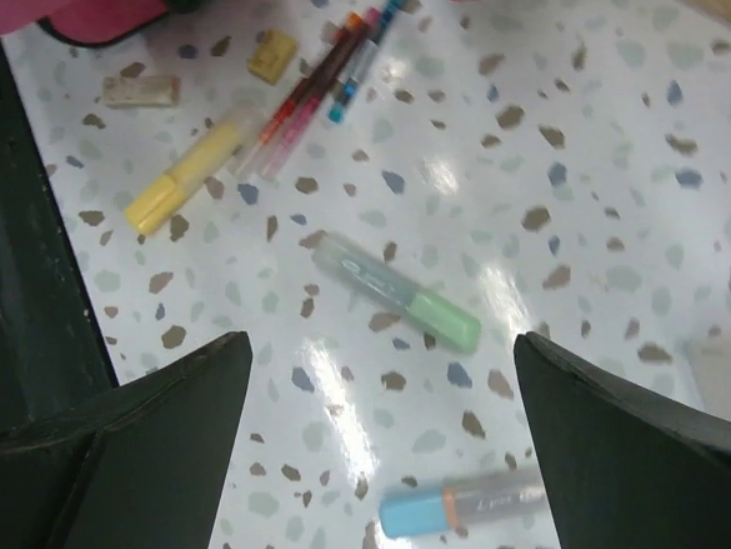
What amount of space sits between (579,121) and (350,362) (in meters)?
0.219

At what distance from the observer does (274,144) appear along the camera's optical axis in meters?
0.350

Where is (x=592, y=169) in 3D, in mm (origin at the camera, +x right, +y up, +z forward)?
(148, 68, 314)

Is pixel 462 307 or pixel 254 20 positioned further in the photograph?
pixel 254 20

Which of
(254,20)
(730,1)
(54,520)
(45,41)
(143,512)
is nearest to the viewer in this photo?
(54,520)

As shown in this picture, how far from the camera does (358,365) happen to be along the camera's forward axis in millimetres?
323

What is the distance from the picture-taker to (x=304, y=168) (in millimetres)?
346

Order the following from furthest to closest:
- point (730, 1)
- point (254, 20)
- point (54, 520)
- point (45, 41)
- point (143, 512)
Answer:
1. point (45, 41)
2. point (254, 20)
3. point (730, 1)
4. point (143, 512)
5. point (54, 520)

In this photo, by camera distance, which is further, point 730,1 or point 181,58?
point 181,58

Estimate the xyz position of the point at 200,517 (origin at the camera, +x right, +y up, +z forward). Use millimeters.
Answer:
(-38, -55, 111)

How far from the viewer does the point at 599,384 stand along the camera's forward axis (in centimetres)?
9.6

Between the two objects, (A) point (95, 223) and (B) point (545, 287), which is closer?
(B) point (545, 287)

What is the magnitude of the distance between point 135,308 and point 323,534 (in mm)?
202

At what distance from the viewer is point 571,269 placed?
12.16 inches

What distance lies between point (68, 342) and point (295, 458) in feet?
0.604

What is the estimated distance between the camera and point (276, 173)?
0.348 m

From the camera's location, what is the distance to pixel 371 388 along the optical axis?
1.050ft

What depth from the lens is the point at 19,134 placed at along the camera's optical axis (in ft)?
1.257

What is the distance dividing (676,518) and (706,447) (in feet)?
0.041

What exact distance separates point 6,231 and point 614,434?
1.402ft

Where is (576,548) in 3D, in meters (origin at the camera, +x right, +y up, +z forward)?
(0.045, -0.058, 0.101)

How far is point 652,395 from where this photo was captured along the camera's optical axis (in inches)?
3.55
